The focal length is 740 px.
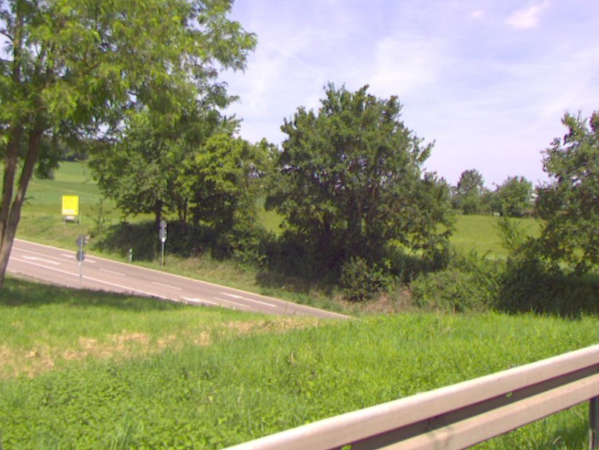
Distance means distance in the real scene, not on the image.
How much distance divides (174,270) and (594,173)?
28.7 metres

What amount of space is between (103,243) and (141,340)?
51.2m

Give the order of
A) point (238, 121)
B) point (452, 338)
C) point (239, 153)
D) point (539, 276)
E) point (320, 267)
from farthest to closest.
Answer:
1. point (238, 121)
2. point (239, 153)
3. point (320, 267)
4. point (539, 276)
5. point (452, 338)

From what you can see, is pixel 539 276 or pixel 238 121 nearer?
pixel 539 276

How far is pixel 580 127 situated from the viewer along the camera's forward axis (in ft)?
108

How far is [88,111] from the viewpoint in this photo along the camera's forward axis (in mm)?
16979

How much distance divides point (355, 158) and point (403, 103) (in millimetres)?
5797

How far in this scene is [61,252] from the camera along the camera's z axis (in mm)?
58149

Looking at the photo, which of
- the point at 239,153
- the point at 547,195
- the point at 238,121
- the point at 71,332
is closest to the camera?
the point at 71,332

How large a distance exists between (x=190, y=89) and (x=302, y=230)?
30.3 meters

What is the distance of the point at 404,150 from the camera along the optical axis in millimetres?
40521

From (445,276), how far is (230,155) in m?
17.4

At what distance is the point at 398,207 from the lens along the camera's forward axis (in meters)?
42.0

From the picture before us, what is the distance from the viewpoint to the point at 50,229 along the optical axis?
221ft

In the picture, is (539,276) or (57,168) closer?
(57,168)

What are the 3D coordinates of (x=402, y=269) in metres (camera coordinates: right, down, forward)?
(5.84, 2.42, 42.67)

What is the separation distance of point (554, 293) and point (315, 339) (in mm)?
29865

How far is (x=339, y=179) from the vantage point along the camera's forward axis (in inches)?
1673

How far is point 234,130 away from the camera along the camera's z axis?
54.2 m

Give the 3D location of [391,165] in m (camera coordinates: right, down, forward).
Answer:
(4.84, -3.07, 39.77)

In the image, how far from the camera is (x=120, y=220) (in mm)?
68375

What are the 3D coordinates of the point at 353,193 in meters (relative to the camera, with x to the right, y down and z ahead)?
(3.08, -1.79, 43.43)

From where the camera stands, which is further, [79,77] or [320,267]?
[320,267]
